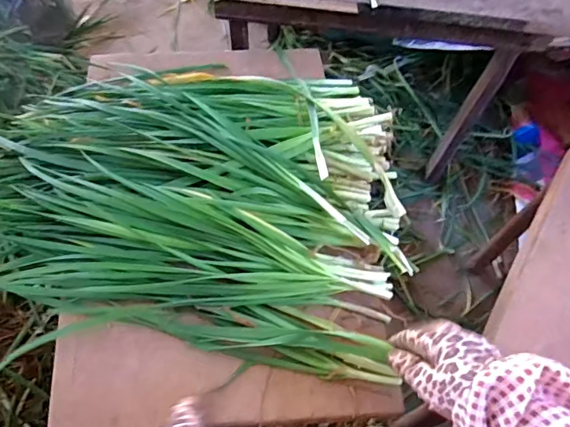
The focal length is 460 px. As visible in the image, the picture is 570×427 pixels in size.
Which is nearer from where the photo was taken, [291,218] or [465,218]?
[291,218]

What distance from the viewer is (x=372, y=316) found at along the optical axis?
49.8cm

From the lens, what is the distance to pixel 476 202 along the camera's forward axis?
1069mm

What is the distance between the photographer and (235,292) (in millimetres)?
473

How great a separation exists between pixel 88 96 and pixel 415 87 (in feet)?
2.828

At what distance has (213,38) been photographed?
1324 millimetres

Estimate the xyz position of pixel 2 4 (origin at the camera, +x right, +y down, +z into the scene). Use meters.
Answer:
(-0.633, -0.458, 1.029)

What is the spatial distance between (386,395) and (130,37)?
1.167m

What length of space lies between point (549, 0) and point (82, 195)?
0.712 m

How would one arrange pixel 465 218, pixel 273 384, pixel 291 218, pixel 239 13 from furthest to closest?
pixel 465 218, pixel 239 13, pixel 291 218, pixel 273 384

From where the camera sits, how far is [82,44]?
3.976 ft

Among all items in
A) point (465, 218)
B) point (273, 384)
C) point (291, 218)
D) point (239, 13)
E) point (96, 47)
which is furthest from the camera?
point (96, 47)

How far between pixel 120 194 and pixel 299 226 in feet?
0.656

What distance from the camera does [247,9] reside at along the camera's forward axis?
30.49 inches

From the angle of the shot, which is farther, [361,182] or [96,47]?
[96,47]

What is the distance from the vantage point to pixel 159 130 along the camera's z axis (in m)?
0.545

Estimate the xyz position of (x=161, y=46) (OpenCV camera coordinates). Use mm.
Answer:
(-342, -439, 1283)

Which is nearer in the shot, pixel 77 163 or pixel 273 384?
pixel 273 384

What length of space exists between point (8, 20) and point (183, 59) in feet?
1.976

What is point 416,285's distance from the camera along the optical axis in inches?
36.58

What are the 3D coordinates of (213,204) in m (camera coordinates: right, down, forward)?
(-0.081, -0.007, 0.501)

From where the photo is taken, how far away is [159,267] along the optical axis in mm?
486

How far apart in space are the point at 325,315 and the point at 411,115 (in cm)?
80.3
